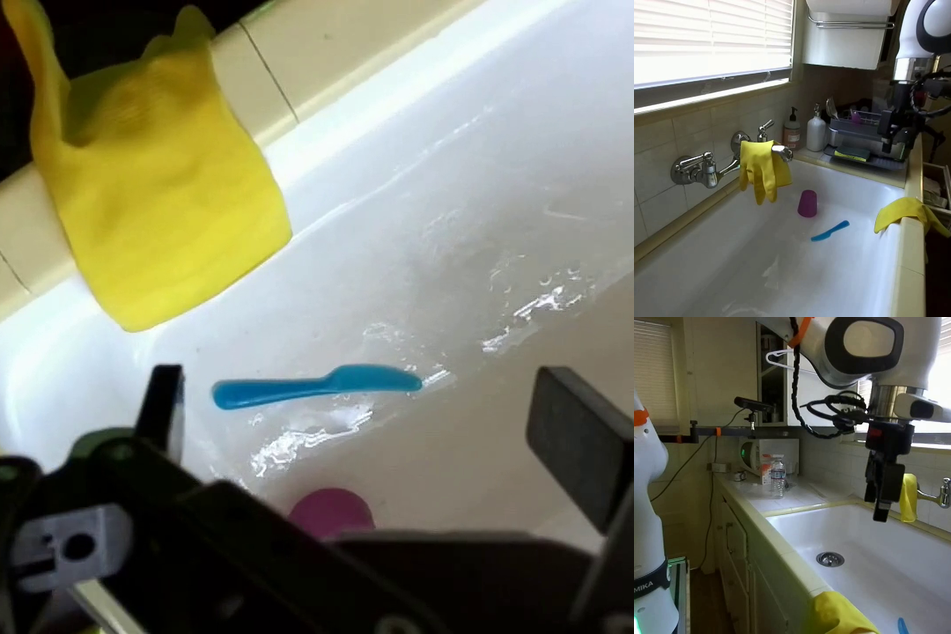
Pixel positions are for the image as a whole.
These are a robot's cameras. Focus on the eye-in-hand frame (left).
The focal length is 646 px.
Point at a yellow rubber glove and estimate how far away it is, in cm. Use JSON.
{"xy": [166, 202], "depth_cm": 31.2}
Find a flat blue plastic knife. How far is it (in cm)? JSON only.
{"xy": [315, 386], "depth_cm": 53.9}
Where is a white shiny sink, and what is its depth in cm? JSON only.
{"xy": [510, 221], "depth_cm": 51.8}
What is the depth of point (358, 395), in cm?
54.4
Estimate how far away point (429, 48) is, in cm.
31.2
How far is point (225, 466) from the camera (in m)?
0.549
